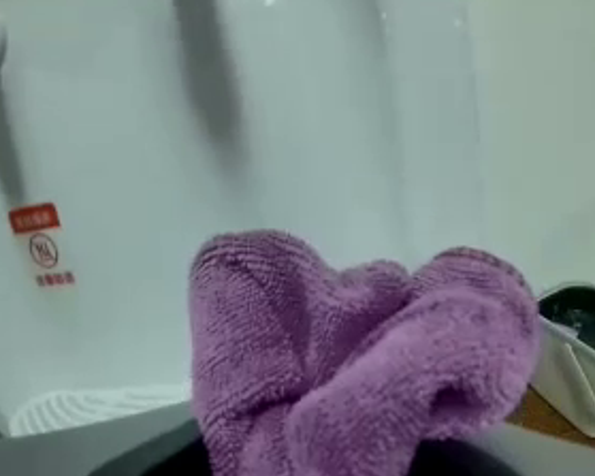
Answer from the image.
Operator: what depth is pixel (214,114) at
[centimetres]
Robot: 11 centimetres.
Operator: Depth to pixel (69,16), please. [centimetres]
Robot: 10 centimetres.
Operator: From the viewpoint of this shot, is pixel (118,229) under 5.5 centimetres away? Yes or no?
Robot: No.
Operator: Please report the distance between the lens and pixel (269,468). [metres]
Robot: 0.07 metres.
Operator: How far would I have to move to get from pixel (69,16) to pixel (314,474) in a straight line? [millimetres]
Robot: 178 millimetres.
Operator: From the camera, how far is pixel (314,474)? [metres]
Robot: 0.06 metres.
